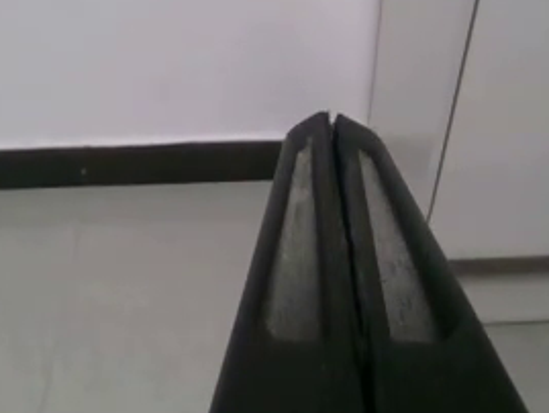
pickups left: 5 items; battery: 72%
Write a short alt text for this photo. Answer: Two black gripper fingers in front of a pale floor and a white wall with a dark skirting strip.
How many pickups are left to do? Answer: There are 5 items left to pick up.
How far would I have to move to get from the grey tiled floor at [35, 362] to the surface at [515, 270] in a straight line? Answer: roughly 50.3 cm
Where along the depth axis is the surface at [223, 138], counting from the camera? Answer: About 76.7 cm.
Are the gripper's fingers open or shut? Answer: Shut, or very nearly
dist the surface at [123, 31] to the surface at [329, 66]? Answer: Approximately 22.0 cm.
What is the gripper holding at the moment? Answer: Nothing that can be seen
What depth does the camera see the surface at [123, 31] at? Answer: 66.5 cm.
